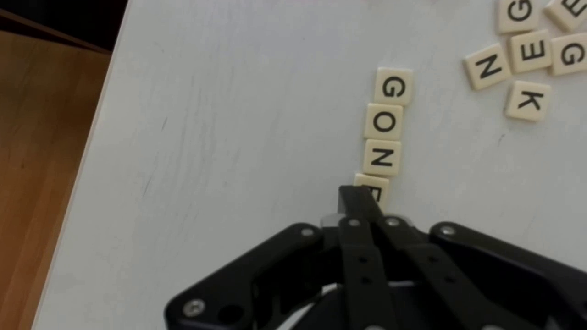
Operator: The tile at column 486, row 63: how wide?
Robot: 2.0 centimetres
